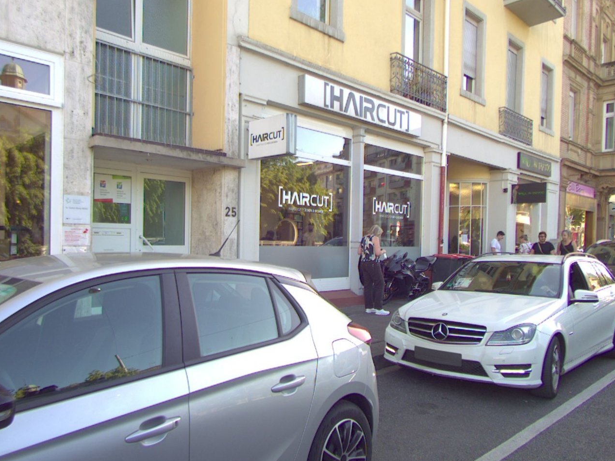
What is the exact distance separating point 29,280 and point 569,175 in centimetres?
2109

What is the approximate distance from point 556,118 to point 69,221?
18.2 meters

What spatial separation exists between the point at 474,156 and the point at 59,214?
11871 mm

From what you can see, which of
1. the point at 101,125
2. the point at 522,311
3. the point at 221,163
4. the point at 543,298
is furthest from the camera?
the point at 221,163

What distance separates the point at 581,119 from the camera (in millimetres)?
21317

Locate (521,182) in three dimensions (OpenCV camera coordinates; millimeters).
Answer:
(6637, -1450, 16189)

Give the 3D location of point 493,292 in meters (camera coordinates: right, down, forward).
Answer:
(2.13, 0.70, 5.87)

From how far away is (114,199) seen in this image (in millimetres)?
7114

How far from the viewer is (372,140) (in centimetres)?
1093

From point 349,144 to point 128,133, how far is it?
17.9ft

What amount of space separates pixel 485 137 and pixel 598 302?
9063 millimetres

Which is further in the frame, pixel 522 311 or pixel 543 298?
pixel 543 298

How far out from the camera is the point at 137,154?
685 centimetres

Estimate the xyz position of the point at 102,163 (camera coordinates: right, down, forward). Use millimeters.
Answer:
(-3090, -974, 6970)

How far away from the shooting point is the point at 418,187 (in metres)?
12.7

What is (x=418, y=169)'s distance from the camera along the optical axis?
500 inches

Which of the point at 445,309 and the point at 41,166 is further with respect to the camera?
the point at 41,166

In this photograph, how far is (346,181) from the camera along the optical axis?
34.4ft

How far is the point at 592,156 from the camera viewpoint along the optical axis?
22156mm

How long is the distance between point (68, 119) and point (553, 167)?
17.3 meters

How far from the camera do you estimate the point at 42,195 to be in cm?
620

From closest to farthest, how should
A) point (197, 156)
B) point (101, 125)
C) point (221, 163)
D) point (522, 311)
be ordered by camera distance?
point (522, 311) < point (101, 125) < point (197, 156) < point (221, 163)

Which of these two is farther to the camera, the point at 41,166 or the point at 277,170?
the point at 277,170
